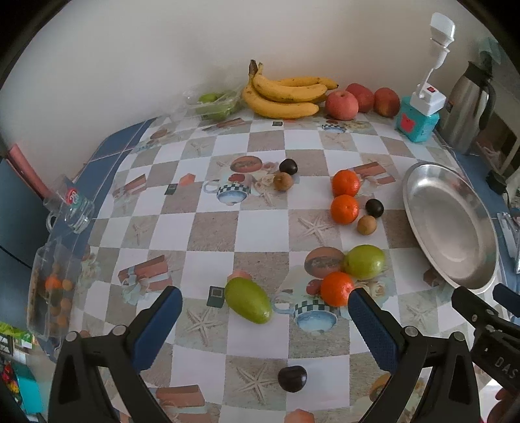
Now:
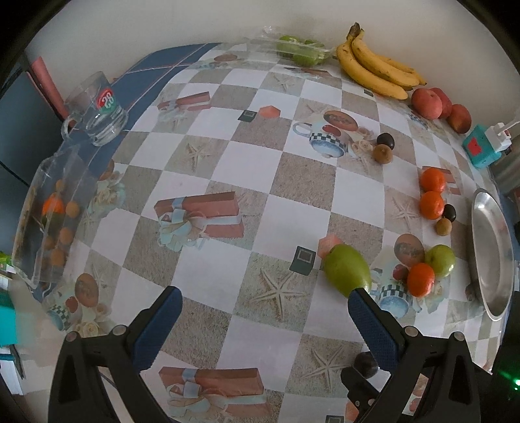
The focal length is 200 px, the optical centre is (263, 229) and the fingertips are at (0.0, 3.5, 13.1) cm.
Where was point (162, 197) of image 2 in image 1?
[122, 268]
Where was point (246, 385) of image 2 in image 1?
[191, 399]
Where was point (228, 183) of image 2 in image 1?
[159, 249]
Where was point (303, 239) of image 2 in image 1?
[213, 279]
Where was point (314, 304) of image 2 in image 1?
[230, 330]
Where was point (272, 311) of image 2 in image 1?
[199, 339]
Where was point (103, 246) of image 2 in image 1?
[91, 309]
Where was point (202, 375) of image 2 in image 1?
[161, 392]
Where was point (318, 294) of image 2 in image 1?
[232, 322]
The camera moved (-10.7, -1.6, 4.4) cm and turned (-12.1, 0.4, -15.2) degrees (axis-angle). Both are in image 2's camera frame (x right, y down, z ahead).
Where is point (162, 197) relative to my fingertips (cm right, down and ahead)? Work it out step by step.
In image 1: (122, 268)
Lens distortion: too large to triangulate
Depth ≈ 20.5 cm
Right of the camera ≈ -11.5 cm
Down from the camera ≈ -3.5 cm
From the fingertips = (right, down, depth) - fingertips = (-11.5, -3.5, 20.5) - (0.0, 3.5, 13.1) = (-11.5, -7.0, 7.4) cm
Would the fingertips close on that exact spot? no
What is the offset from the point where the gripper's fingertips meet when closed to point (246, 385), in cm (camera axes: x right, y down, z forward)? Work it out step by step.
In image 1: (191, 399)
Lens distortion: too large to triangulate
Depth ≈ 14.0 cm
Right of the camera ≈ -1.6 cm
Down from the camera ≈ 14.2 cm
From the fingertips = (right, down, depth) - fingertips = (-1.6, 14.2, 14.0) - (0.0, 3.5, 13.1) = (-1.6, 10.7, 0.9) cm
Would the fingertips close on that exact spot? no
